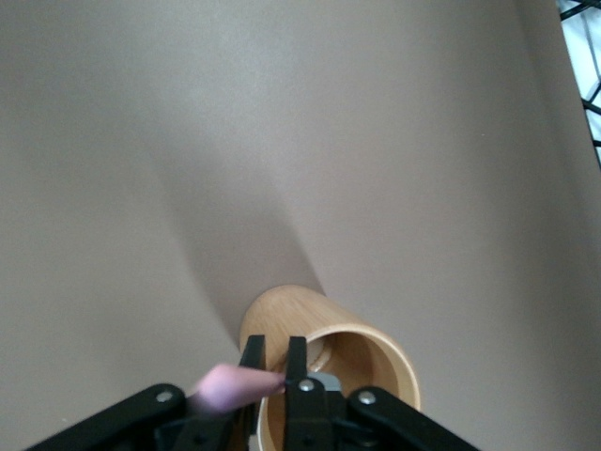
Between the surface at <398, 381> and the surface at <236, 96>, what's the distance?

About 8.8 in, straight-line.

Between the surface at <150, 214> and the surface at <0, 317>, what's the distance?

About 4.9 in, straight-line.

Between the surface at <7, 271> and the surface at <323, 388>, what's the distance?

About 10.1 in, straight-line.

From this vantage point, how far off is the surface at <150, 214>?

The camera is 10.5 in from the surface at <150, 214>.

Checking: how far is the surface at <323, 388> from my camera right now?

It's 4.6 in away.

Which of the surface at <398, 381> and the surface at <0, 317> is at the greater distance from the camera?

The surface at <0, 317> is the farther one.

